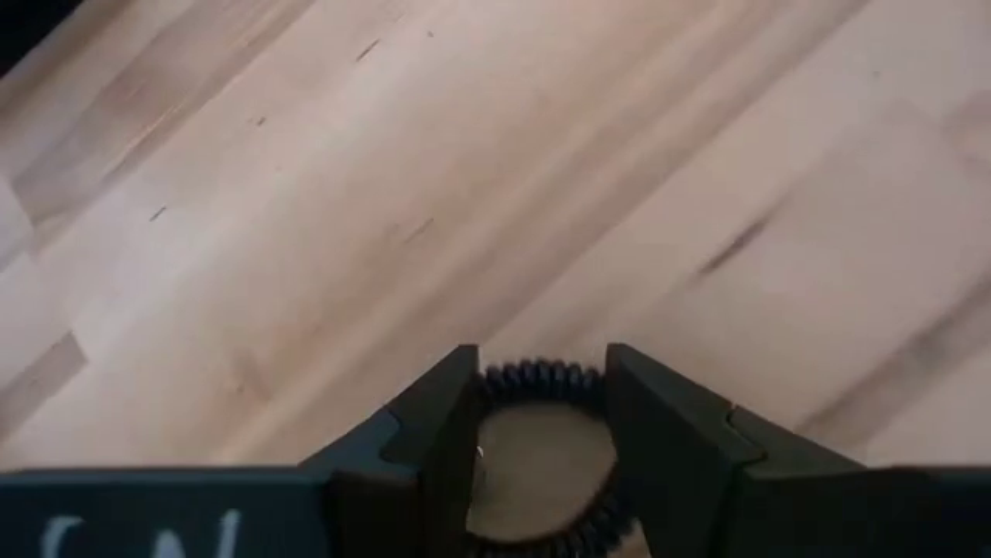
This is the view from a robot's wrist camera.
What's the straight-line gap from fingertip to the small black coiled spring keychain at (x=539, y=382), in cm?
approximately 0.3 centimetres
